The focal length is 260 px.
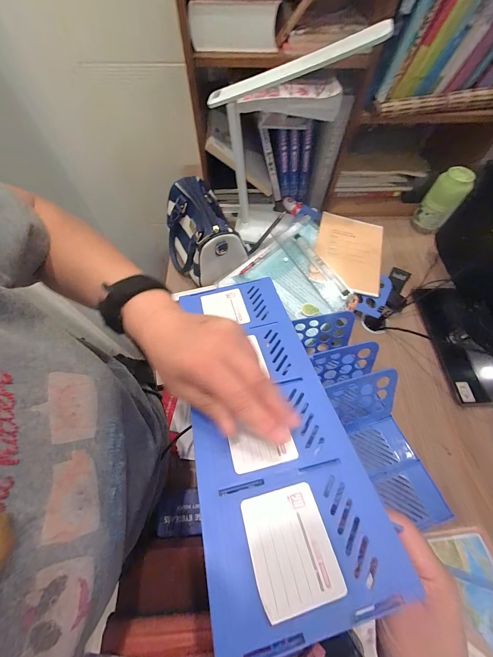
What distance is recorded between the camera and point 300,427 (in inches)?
8.84

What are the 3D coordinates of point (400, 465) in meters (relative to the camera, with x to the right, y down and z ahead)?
(0.253, 0.226, 0.430)

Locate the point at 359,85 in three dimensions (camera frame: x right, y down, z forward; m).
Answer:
(0.216, -0.466, 0.501)

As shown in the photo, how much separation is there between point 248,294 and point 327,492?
22.8cm

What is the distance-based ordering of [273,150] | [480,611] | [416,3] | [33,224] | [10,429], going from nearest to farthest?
1. [10,429]
2. [33,224]
3. [480,611]
4. [416,3]
5. [273,150]

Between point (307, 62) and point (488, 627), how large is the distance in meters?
0.824

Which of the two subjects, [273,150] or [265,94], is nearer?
[265,94]

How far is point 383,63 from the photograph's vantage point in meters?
0.488

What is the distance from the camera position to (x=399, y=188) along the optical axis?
0.757 metres

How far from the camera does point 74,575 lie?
6.73 inches

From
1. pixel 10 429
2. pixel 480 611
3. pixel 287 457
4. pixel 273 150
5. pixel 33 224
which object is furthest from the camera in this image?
pixel 273 150

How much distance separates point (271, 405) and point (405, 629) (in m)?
0.170

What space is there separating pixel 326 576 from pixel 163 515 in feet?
1.180

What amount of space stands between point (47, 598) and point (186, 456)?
0.337 metres

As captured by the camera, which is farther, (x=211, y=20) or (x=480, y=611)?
(x=211, y=20)

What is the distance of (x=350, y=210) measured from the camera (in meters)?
0.779

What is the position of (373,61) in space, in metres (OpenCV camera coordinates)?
(0.227, -0.478, 0.467)

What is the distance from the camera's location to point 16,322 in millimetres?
191

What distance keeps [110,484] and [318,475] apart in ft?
0.541

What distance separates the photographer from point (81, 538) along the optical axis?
179mm

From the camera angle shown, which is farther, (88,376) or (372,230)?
(372,230)

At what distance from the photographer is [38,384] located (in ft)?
0.597

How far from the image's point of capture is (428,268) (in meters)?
0.679
